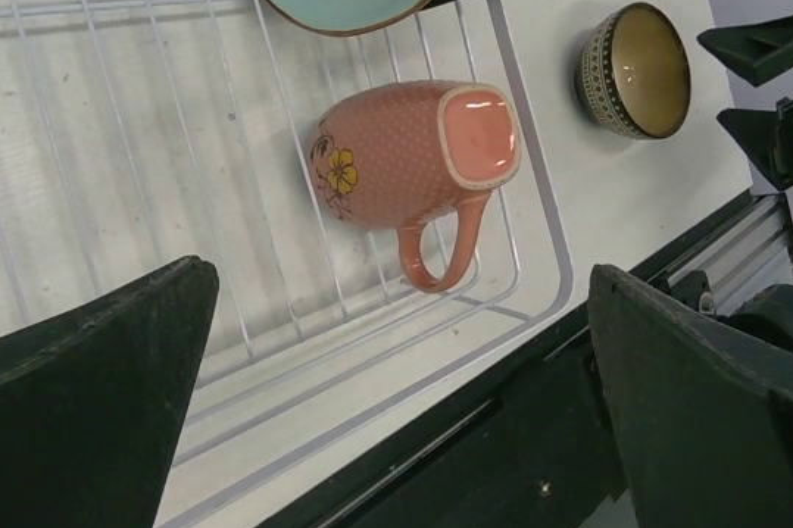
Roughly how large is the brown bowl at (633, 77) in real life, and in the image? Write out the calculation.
Real span ~ 10.9 cm
Edges: (632, 5), (632, 137)
Span in pixels = 137 - 5 = 132 px
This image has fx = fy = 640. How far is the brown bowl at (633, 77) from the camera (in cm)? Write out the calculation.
Distance from the camera = focal length * real span / span in pixels = 640 * 10.9 / 132 = 52.8 cm
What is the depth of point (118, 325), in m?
0.103
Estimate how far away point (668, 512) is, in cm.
10.0
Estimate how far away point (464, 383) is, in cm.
45.7
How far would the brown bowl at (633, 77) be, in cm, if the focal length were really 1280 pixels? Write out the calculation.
Distance from the camera = focal length * real span / span in pixels = 1280 * 10.9 / 132 = 105.7 cm
